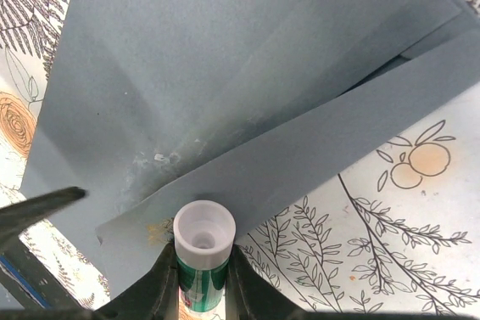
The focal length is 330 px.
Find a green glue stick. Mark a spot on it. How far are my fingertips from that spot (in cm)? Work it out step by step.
Where the fingertips would meet: pixel (205, 250), depth ≈ 14.9 cm
Green glue stick: pixel (203, 225), depth ≈ 11.0 cm
Ahead = object depth − fingertip depth = 11.0 − 14.9 = -3.9 cm
Right of the fingertips ≈ 0.0 cm
Down from the fingertips ≈ -1.3 cm
Total distance = √(ahead² + right² + down²) = √((-3.9)² + 0.0² + (-1.3)²) = 4.1 cm
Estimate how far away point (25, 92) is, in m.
0.164
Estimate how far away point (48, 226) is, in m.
0.229
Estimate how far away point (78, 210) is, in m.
0.198
